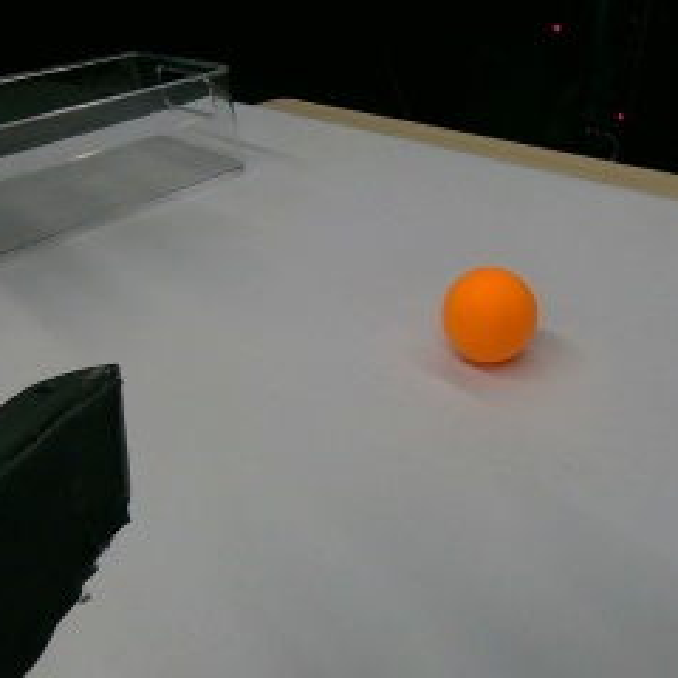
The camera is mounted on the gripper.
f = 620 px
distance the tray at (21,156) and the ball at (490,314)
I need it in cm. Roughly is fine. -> 30
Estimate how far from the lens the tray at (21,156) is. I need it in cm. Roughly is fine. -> 37
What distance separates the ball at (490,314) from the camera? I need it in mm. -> 248
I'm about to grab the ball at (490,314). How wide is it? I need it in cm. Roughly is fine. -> 4
